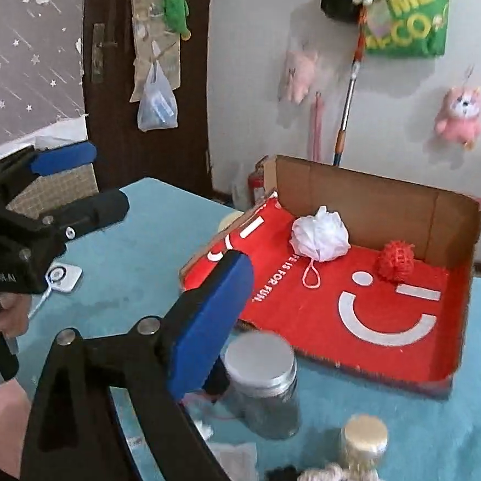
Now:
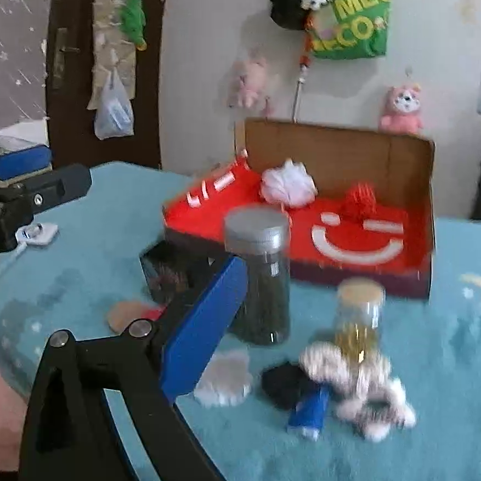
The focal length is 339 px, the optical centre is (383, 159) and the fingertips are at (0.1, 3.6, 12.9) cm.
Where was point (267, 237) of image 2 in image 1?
[273, 384]
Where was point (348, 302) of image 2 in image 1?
[350, 444]
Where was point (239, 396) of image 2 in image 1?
out of view
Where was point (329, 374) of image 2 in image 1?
out of view
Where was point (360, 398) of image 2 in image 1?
out of view
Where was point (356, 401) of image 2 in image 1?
out of view
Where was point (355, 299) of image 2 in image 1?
[361, 438]
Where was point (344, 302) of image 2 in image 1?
[346, 443]
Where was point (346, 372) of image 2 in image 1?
out of view
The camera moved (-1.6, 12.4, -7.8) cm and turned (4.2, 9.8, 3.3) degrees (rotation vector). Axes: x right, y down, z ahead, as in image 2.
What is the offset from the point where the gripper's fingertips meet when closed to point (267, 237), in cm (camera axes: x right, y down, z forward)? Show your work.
In image 1: (273, 384)
Lens distortion: too large to triangulate
Depth ≈ 24.8 cm
Right of the camera ≈ -9.1 cm
Down from the camera ≈ 6.1 cm
From the fingertips = (right, down, depth) − fingertips = (-9.1, 6.1, 24.8) − (0.1, 3.6, 12.9) = (-9.2, 2.5, 11.9) cm
Would the fingertips close on that exact spot? no
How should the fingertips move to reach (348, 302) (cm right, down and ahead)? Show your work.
In image 1: (350, 444)
Lens distortion: too large to triangulate
Depth ≈ 25.1 cm
Right of the camera ≈ -2.8 cm
Down from the camera ≈ 11.3 cm
From the fingertips = (right, down, depth) − fingertips = (-2.8, 11.3, 25.1) − (0.1, 3.6, 12.9) = (-2.9, 7.7, 12.2) cm
Would the fingertips close on that exact spot? no
